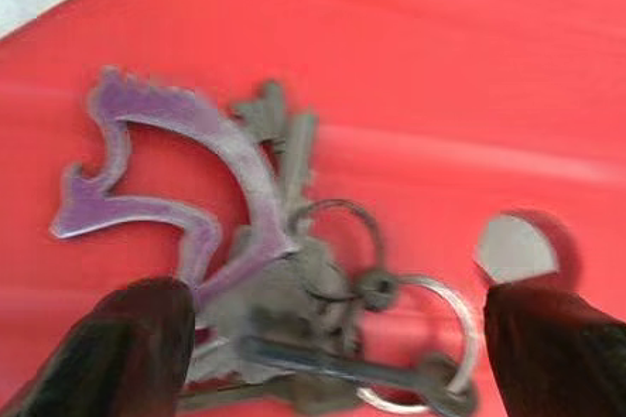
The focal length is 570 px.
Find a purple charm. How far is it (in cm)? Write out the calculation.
Pixel: (120, 101)
Edge pixels: (106, 154), (295, 247)
Apparent size = √((295 - 106)² + (247 - 154)²) = 211 px
Real size ≈ 4.4 cm
Depth = focal length × real size / apparent size = 570 × 4.4 / 211 = 11.9 cm
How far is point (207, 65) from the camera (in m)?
0.133
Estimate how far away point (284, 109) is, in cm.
12.7
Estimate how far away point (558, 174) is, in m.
0.154
